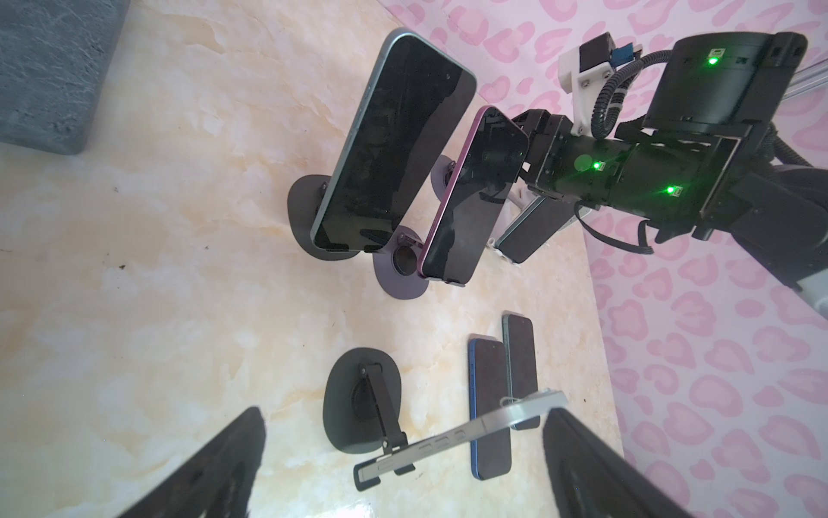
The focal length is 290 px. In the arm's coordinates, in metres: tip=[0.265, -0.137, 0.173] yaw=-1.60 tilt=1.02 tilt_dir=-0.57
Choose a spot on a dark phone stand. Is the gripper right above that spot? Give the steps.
Dark phone stand: pixel (363, 389)
Going straight down, the gripper lands at: (254, 397)
Gap right in the picture ≈ 0.090 m
Gap up in the picture ≈ 0.002 m
Picture right, in the arm's axes = (cos(yaw), sin(yaw)) = (cos(-1.60), sin(-1.60)) = (-0.029, -1.000)
Picture up, in the arm's axes = (-sin(yaw), cos(yaw)) = (1.000, -0.029)
Move = gap right · picture right + gap up · picture up = 0.090 · (-0.029, -1.000) + 0.002 · (1.000, -0.029) = (-0.001, -0.090) m
New position = tip + move = (0.265, -0.137) + (-0.001, -0.090) = (0.264, -0.227) m
Distance to move = √((-0.001)² + (-0.090)²) = 0.090 m
Lined up (within 0.02 m)? 0.090 ≥ 0.02, so no
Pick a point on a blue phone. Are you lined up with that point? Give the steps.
Blue phone: pixel (487, 351)
Going straight down, the gripper lands at: (254, 397)
Gap right in the picture ≈ 0.273 m
Gap up in the picture ≈ 0.038 m
Picture right, in the arm's axes = (cos(yaw), sin(yaw)) = (cos(-1.60), sin(-1.60)) = (-0.029, -1.000)
Picture up, in the arm's axes = (-sin(yaw), cos(yaw)) = (1.000, -0.029)
Move = gap right · picture right + gap up · picture up = 0.273 · (-0.029, -1.000) + 0.038 · (1.000, -0.029) = (0.030, -0.274) m
New position = tip + move = (0.265, -0.137) + (0.030, -0.274) = (0.295, -0.411) m
Distance to move = √(0.030² + (-0.274)²) = 0.276 m
Lined up (within 0.02 m)? 0.276 ≥ 0.02, so no
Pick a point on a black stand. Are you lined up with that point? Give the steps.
Black stand: pixel (308, 187)
Going straight down, the gripper lands at: (254, 397)
Gap right in the picture ≈ 0.020 m
Gap up in the picture ≈ 0.172 m
Picture right, in the arm's axes = (cos(yaw), sin(yaw)) = (cos(-1.60), sin(-1.60)) = (-0.029, -1.000)
Picture up, in the arm's axes = (-sin(yaw), cos(yaw)) = (1.000, -0.029)
Move = gap right · picture right + gap up · picture up = 0.020 · (-0.029, -1.000) + 0.172 · (1.000, -0.029) = (0.171, -0.025) m
New position = tip + move = (0.265, -0.137) + (0.171, -0.025) = (0.436, -0.162) m
Distance to move = √(0.171² + (-0.025)²) = 0.173 m
Lined up (within 0.02 m)? 0.173 ≥ 0.02, so no
